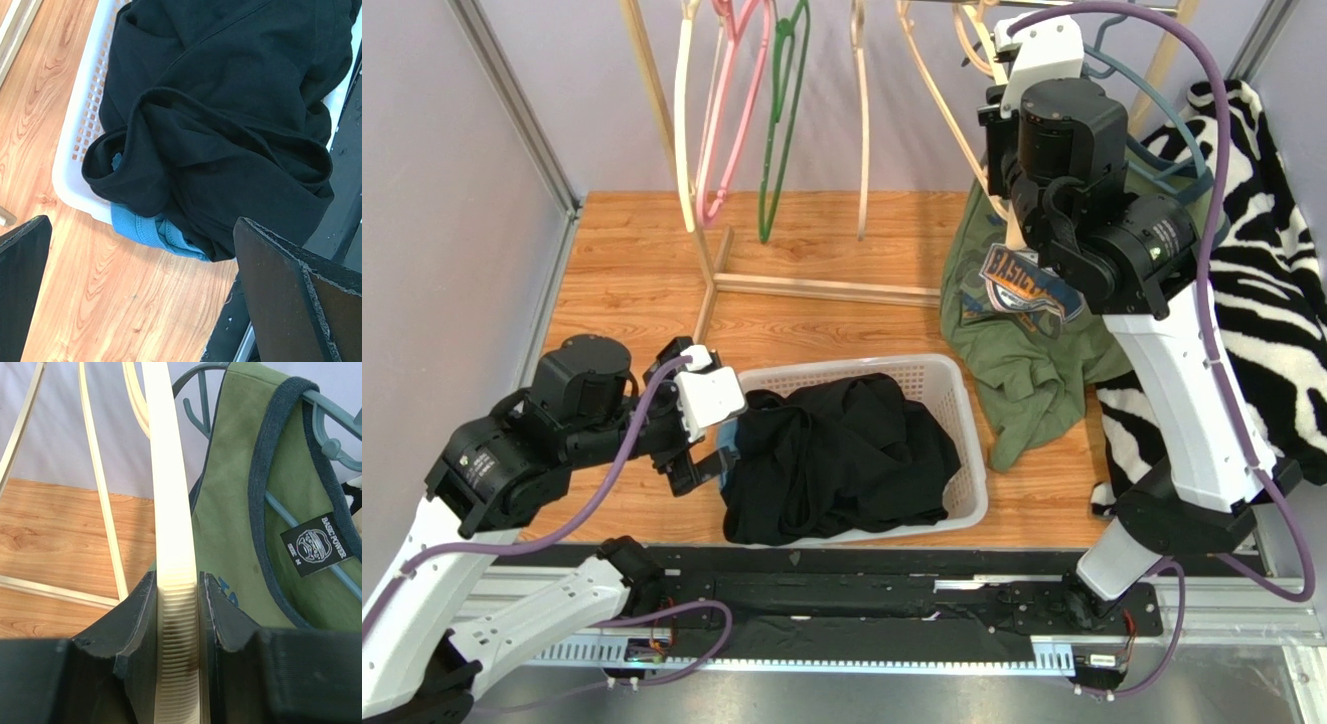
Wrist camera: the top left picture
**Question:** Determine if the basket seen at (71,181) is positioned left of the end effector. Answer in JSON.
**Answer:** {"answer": true}

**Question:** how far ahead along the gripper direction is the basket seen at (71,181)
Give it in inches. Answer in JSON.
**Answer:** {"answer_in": 6.2}

